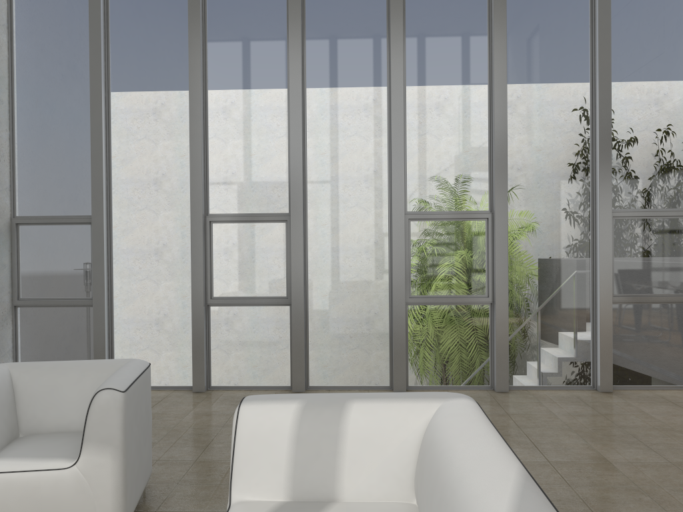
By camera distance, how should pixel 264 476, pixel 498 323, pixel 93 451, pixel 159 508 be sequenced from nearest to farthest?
pixel 264 476
pixel 93 451
pixel 159 508
pixel 498 323

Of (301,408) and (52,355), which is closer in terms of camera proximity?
(301,408)

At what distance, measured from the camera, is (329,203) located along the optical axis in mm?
5438

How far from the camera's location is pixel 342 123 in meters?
5.42

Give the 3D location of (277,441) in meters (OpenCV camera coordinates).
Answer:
(-0.24, 0.69, 2.21)

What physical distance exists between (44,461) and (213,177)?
10.9 feet

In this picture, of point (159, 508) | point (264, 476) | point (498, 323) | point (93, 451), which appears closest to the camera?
point (264, 476)

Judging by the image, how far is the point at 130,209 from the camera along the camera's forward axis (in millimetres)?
5506

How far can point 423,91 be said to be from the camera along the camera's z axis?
5.39 metres

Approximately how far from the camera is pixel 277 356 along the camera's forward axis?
5.47 meters

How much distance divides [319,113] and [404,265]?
160 centimetres

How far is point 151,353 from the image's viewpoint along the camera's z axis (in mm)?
5516

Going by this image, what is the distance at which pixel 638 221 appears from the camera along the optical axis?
5.33m

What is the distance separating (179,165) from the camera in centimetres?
549

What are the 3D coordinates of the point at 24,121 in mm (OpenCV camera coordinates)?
(-2968, -1258, 5536)

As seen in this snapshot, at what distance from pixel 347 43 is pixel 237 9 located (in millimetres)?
1070

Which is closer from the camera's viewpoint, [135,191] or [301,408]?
[301,408]

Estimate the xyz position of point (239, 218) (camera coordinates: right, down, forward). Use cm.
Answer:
(-94, -35, 544)

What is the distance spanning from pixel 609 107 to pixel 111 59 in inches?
179

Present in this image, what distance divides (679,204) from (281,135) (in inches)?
144

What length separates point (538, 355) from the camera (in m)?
5.38

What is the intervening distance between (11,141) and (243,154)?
2181 mm

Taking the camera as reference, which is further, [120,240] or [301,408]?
[120,240]
